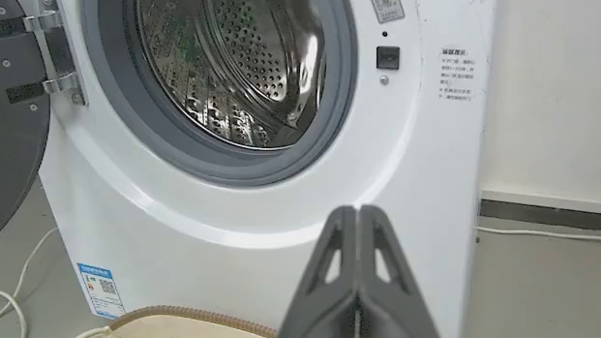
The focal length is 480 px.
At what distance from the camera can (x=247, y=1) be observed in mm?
835

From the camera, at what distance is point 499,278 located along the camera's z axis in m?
0.86

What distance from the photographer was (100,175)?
66.5 centimetres

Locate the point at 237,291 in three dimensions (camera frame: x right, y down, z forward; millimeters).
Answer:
(-86, 167, 656)

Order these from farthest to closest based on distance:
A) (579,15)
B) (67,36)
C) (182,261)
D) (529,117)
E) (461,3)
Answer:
(529,117) → (579,15) → (182,261) → (67,36) → (461,3)

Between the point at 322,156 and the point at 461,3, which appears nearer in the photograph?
the point at 461,3

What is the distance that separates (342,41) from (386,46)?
0.04 meters

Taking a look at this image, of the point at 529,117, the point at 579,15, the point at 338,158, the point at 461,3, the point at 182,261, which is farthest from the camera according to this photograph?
the point at 529,117

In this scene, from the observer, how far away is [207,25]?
78.2 cm

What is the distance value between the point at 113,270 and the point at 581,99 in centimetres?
88.1

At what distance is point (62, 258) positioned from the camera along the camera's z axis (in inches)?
41.51

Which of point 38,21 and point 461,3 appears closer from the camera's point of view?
point 461,3

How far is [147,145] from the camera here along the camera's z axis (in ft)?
2.09

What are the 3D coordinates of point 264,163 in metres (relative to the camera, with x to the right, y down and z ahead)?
(-0.041, -0.008, 0.571)

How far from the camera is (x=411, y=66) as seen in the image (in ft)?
1.47

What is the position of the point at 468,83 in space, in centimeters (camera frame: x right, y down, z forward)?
(15.1, -7.7, 41.6)

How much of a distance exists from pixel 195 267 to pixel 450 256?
13.87 inches

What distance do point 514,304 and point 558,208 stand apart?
28.4 centimetres

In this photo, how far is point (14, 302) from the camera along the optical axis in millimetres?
915

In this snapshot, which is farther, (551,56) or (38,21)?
(551,56)

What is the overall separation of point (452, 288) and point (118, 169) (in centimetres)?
46.4

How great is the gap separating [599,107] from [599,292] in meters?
0.35

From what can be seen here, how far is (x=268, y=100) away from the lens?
94.8 cm
